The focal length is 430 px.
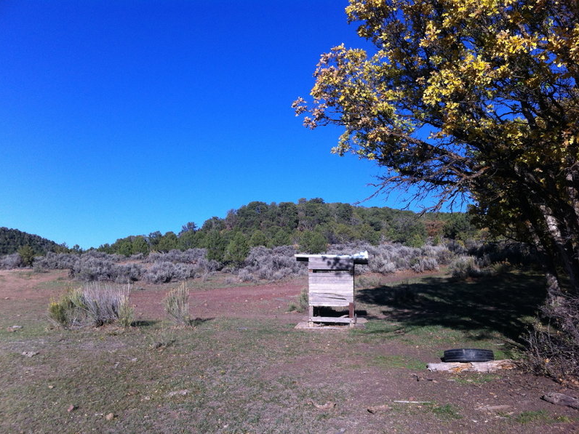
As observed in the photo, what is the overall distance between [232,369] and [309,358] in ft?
5.18

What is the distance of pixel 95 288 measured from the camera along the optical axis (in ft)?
37.9

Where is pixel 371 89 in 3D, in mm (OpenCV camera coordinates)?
(1715, -2683, 8995)

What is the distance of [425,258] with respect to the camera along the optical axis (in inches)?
984

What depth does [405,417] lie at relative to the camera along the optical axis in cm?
475

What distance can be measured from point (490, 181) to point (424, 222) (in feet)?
134

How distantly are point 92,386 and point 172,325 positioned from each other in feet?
16.5

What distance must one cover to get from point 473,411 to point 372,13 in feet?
25.2

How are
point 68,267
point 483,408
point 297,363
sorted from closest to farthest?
1. point 483,408
2. point 297,363
3. point 68,267

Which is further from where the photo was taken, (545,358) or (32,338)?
(32,338)

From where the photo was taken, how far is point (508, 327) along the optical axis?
34.4 ft

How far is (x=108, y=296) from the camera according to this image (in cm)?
1079

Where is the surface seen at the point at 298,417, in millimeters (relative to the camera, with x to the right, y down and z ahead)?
(103, 2270, 4852)

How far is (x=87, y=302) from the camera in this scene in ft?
33.8

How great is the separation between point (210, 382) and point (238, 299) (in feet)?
37.6

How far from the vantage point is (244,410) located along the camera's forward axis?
5.07 m

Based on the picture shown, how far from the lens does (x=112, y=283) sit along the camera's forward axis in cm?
2264

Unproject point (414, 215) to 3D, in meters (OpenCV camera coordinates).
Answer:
(2.31, -0.03, 7.95)

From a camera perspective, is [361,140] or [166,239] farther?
[166,239]

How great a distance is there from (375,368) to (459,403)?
198 cm

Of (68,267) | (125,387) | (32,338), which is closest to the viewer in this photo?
(125,387)

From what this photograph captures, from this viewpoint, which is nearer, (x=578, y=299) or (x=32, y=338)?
(x=578, y=299)

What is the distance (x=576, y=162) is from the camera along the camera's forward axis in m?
5.85
